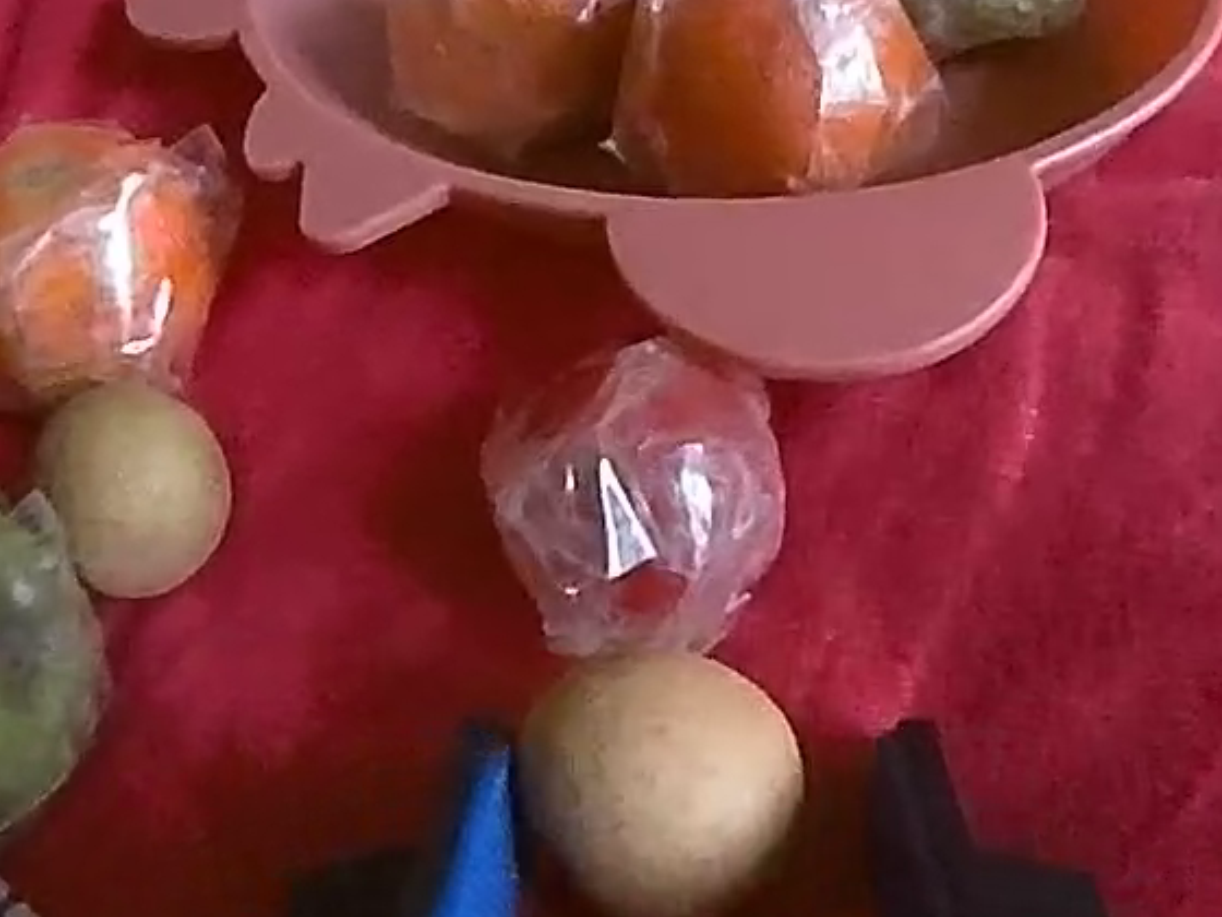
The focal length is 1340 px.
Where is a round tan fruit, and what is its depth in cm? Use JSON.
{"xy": [671, 795], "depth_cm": 11.0}
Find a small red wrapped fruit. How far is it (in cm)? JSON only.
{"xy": [638, 522], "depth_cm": 12.4}
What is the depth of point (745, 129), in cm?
15.5
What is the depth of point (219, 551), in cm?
15.2
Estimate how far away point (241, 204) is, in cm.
17.5
